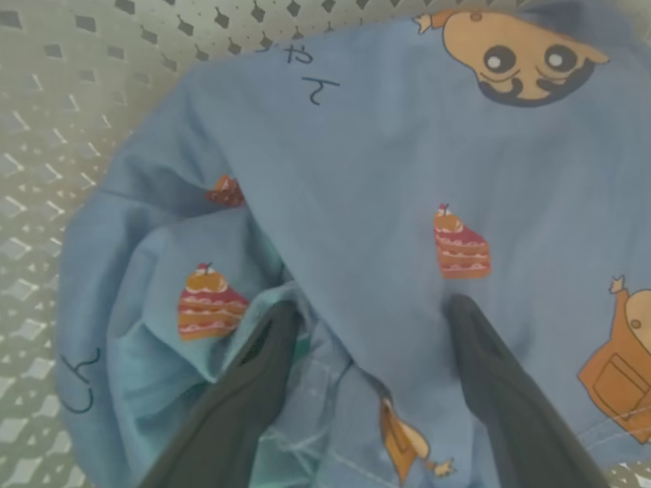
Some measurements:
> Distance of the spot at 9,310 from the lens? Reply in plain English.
Roughly 129 millimetres.
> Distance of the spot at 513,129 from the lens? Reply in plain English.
Roughly 107 millimetres.
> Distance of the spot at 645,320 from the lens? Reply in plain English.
Roughly 101 millimetres.
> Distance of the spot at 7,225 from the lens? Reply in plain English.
Roughly 126 millimetres.
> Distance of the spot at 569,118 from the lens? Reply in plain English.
Roughly 106 millimetres.
